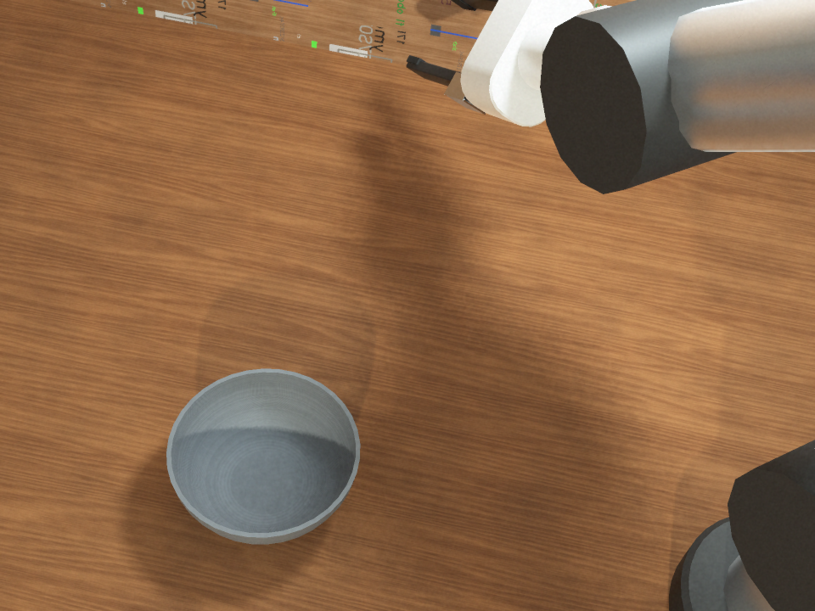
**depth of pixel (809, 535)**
About 51.5 cm

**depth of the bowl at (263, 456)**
About 71.6 cm

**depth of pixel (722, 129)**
About 49.6 cm

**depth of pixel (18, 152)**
About 88.3 cm

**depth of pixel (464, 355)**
About 78.9 cm

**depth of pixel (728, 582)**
About 64.2 cm

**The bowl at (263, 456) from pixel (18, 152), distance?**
About 37.8 cm

